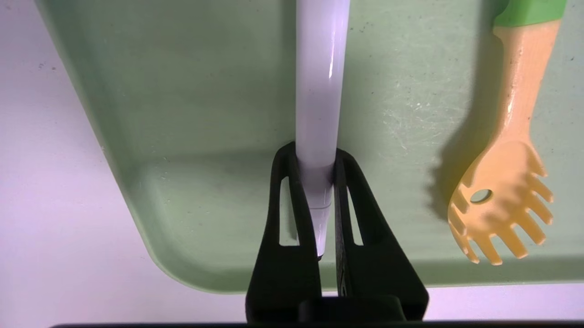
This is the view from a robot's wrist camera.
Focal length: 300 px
Please identify which of the spot at <432, 284> and the slim white marker pen located at <321, 82> is nearest the camera. Tell me briefly.
=> The slim white marker pen located at <321, 82> is closer to the camera.
Please identify which of the green tray located at <196, 137> and the spot at <530, 53> is nearest the camera. Tell me briefly.
=> The spot at <530, 53> is closer to the camera.
Please identify which of the spot at <94, 225> and the spot at <162, 56> is nearest the camera. Tell me briefly.
=> The spot at <162, 56> is closer to the camera.
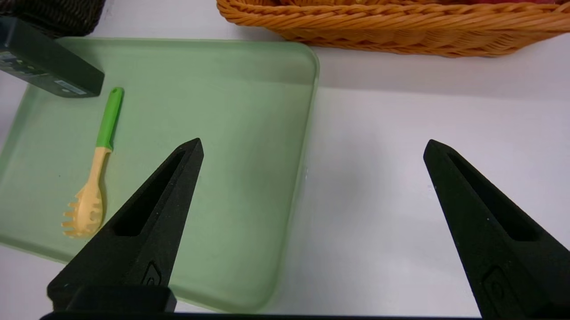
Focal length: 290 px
Please identify which of the spot at <510, 194> and the spot at <352, 41> is nearest the camera. Tell me briefly.
=> The spot at <510, 194> is closer to the camera.
Please identify which of the spot at <105, 37> and the desk located at <378, 266> is nearest the camera. Tell me briefly.
=> The desk located at <378, 266> is closer to the camera.
Please identify which of the spot at <305, 274> and the spot at <43, 179> is nearest the camera. Tell me briefly.
=> The spot at <305, 274> is closer to the camera.
